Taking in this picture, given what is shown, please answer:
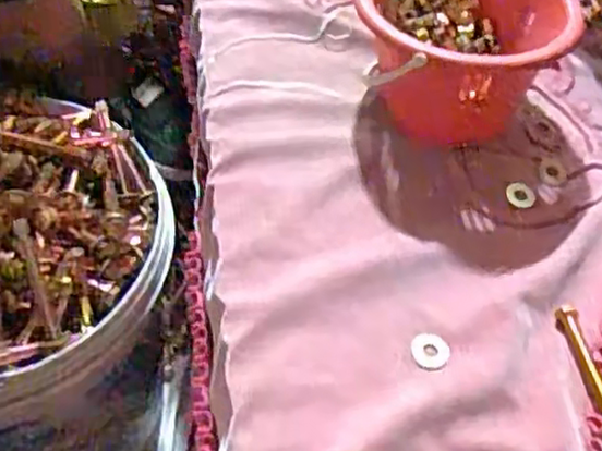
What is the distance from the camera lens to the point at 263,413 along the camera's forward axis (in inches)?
20.04

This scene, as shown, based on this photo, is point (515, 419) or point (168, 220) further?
point (168, 220)

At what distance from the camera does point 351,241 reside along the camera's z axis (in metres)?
0.583

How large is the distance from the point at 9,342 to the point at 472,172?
0.395 meters

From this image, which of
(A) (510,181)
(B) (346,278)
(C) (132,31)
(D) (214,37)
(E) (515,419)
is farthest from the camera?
(C) (132,31)

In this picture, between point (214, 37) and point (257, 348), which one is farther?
point (214, 37)

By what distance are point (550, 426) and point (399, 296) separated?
0.416 ft

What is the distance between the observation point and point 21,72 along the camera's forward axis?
945mm

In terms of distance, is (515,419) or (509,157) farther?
(509,157)

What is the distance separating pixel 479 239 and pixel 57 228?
0.344m

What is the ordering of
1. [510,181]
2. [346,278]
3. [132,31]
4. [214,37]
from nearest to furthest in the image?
[346,278]
[510,181]
[214,37]
[132,31]

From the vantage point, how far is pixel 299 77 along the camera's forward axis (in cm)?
67.0

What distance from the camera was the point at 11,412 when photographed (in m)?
0.657

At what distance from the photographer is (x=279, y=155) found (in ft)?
2.038

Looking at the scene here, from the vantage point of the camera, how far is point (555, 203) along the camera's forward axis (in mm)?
622

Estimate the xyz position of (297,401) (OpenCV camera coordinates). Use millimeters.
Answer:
(-2, 111, 515)

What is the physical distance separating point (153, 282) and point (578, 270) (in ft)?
1.196

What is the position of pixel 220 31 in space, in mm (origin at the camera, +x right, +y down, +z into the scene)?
(-76, -186, 710)

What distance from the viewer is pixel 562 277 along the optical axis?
0.567 metres

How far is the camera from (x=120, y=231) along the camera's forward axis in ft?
2.235

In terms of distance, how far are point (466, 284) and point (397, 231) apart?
6.9 centimetres

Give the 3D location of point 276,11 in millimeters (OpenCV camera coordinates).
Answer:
(-23, -207, 715)

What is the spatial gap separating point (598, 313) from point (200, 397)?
11.75 inches
